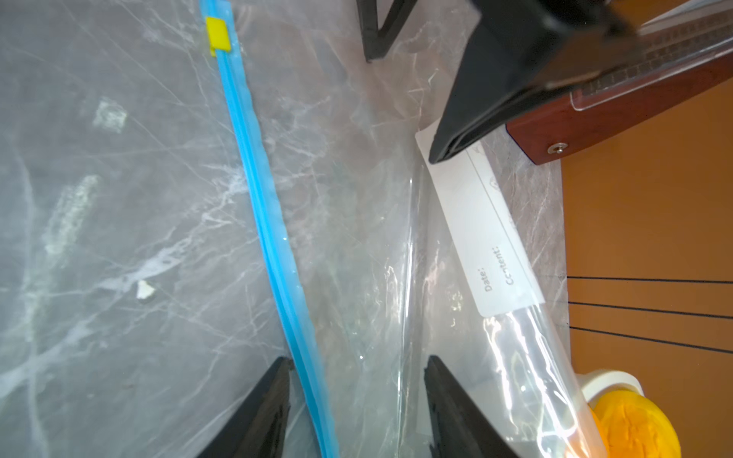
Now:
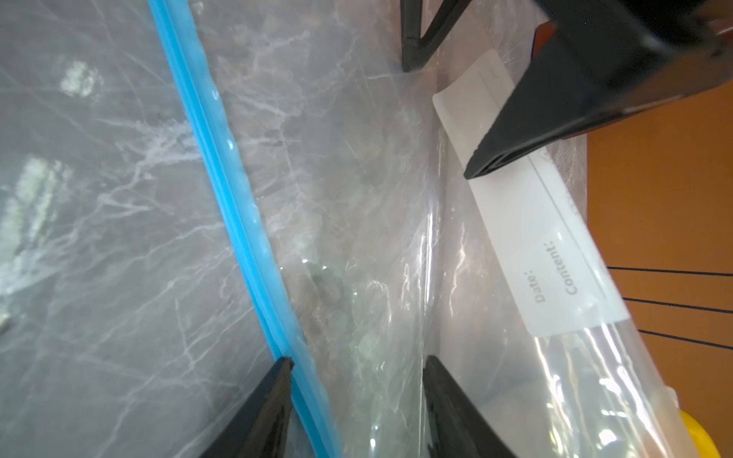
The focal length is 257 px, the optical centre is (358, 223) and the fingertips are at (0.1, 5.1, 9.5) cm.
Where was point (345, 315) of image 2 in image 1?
[348, 309]
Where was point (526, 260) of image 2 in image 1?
[479, 260]
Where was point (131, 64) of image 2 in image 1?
[222, 129]
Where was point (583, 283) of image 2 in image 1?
[517, 276]
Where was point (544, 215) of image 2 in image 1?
[490, 224]
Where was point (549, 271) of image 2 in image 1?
[495, 268]
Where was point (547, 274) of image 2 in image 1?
[494, 271]
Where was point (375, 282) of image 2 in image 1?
[372, 284]
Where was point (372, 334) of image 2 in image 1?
[367, 327]
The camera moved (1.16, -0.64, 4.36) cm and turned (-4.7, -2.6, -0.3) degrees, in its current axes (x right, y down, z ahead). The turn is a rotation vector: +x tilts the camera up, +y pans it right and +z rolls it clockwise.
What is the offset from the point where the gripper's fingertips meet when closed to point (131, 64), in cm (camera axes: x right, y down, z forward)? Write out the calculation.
Same point in image 1: (222, 129)
Lens distortion: small
Corrected for the turn = (222, 129) rotated by (4.7, 2.6, 0.3) degrees = (233, 106)
Disparity in x = 233 - 131 = 102 px
Pixels from centre = 233 - 358 = -125 px
Depth = (focal length × move right - pixels from centre × move ahead) / disparity = (257 × 1.16 - (-125) × 4.36) / 102 = (298.12 - (-545)) / 102 = 843.12 / 102 = 8.3 cm
Right of the camera ≈ -7.3 cm
Down from the camera ≈ -4.8 cm
Offset = (right, down, depth) - fingertips = (-7.3, -4.8, 8.3) - (0.1, 5.1, 9.5) = (-7.4, -9.9, -1.2) cm
Between the fingers? no
